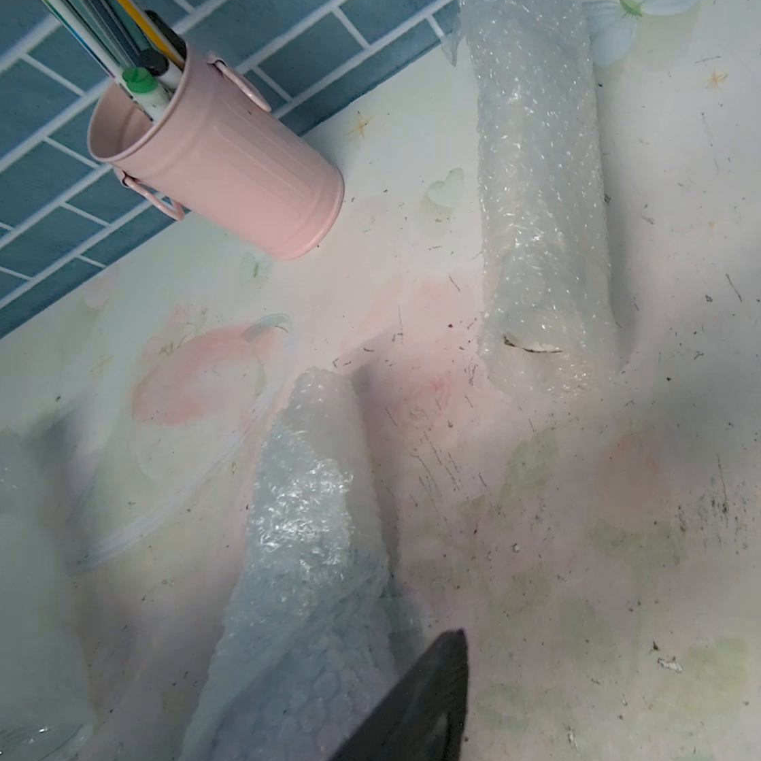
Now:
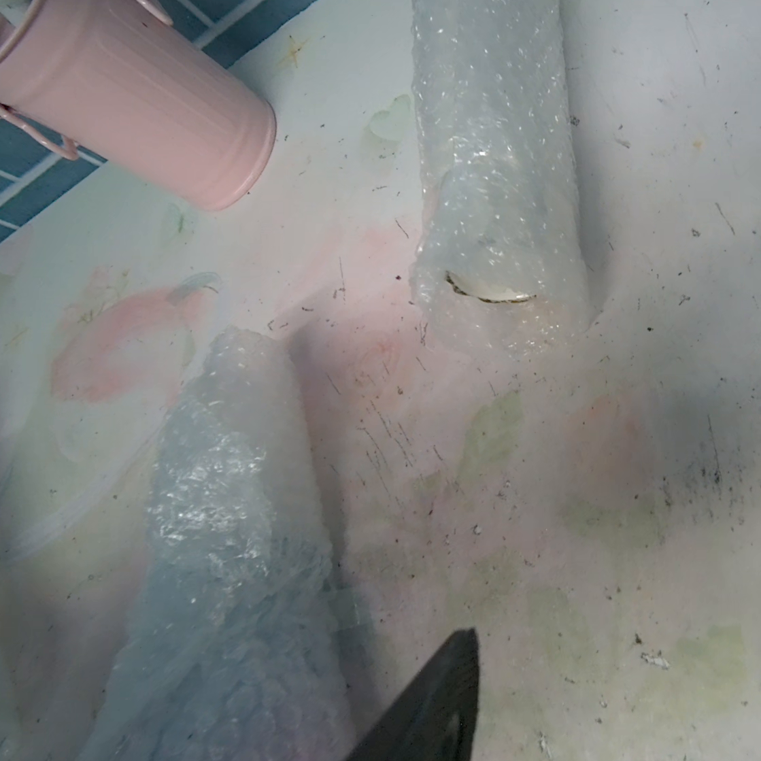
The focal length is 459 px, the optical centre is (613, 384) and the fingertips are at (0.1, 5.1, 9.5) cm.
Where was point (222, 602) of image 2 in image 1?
[308, 601]
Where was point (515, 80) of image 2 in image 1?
[564, 178]
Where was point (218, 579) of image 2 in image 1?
[305, 582]
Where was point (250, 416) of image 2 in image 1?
[328, 443]
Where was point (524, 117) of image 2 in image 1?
[571, 208]
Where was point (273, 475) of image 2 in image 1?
[351, 495]
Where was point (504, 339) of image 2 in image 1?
[543, 383]
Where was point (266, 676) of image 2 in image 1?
[343, 665]
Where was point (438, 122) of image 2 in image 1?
[501, 210]
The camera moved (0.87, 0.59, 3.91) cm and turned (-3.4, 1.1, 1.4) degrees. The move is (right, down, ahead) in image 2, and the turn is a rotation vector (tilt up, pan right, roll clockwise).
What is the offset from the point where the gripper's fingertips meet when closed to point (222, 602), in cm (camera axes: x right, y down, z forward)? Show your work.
Same point in image 1: (308, 601)
Lens distortion: small
With the camera's turn undone = (308, 601) rotated by (3.4, -1.1, -1.4) degrees = (308, 578)
Parallax in x = 308 - 222 = 86 px
Pixels from centre = 308 - 613 = -305 px
Depth = (focal length · move right - pixels from centre · move ahead) / parallax = (459 · 0.87 - (-305) · 3.91) / 86 = (399.33 - (-1192.55)) / 86 = 1591.88 / 86 = 18.5 cm
Right of the camera ≈ -15.9 cm
Down from the camera ≈ 8.2 cm
From the fingertips = (right, down, depth) - fingertips = (-15.9, 8.2, 18.5) - (0.1, 5.1, 9.5) = (-16.0, 3.1, 9.0) cm
Between the fingers? no
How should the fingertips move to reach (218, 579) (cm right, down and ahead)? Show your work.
Same point in image 1: (305, 582)
Lens distortion: small
With the camera's turn undone = (305, 582) rotated by (3.4, -1.1, -1.4) degrees = (304, 560)
Parallax in x = 304 - 218 = 86 px
Pixels from centre = 304 - 613 = -309 px
Depth = (focal length · move right - pixels from centre · move ahead) / parallax = (459 · 0.87 - (-309) · 3.91) / 86 = (399.33 - (-1208.19)) / 86 = 1607.52 / 86 = 18.7 cm
Right of the camera ≈ -16.2 cm
Down from the camera ≈ 7.4 cm
From the fingertips = (right, down, depth) - fingertips = (-16.2, 7.4, 18.7) - (0.1, 5.1, 9.5) = (-16.3, 2.3, 9.2) cm
Between the fingers? no
